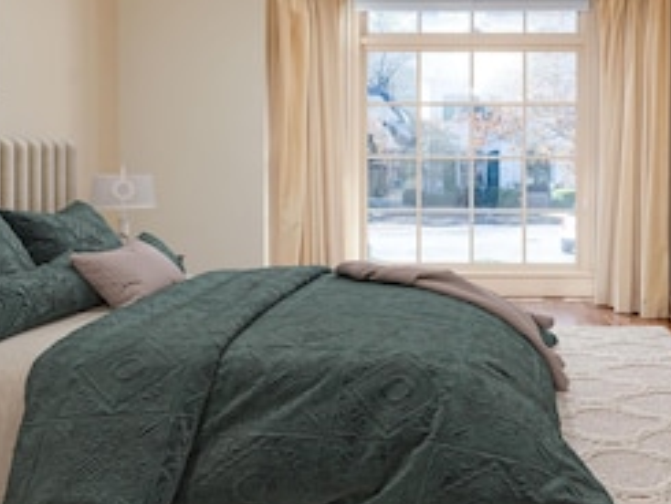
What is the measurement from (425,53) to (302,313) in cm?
357

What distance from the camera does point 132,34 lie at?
5.10 metres

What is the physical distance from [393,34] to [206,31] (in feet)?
5.06

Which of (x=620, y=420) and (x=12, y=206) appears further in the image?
(x=12, y=206)

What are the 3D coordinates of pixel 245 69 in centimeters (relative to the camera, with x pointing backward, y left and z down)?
(-501, 54, -117)

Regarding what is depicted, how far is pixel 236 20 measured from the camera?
4971mm

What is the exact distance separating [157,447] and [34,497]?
335 mm

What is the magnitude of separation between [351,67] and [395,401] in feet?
13.1

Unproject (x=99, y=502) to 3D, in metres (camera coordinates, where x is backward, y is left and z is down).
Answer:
(-2.30, 0.60, 0.65)

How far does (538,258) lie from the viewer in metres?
5.90

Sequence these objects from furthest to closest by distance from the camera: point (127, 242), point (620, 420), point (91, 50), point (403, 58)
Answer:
point (403, 58) > point (91, 50) > point (127, 242) > point (620, 420)

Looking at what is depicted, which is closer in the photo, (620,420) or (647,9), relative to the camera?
(620,420)

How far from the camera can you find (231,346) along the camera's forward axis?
2.53 meters

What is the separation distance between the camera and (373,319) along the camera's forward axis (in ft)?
8.94

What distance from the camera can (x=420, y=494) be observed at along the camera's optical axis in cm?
220

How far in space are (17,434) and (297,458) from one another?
85 centimetres

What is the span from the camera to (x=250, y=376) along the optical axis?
2424 mm

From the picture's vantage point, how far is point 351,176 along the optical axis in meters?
5.86

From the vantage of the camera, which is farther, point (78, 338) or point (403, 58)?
point (403, 58)

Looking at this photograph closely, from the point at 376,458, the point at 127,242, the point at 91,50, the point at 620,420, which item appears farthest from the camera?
the point at 91,50

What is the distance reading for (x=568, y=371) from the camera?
378 centimetres

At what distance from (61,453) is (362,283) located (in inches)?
55.1

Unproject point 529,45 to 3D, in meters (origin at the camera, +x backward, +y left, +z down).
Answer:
(-5.66, -1.50, -1.59)
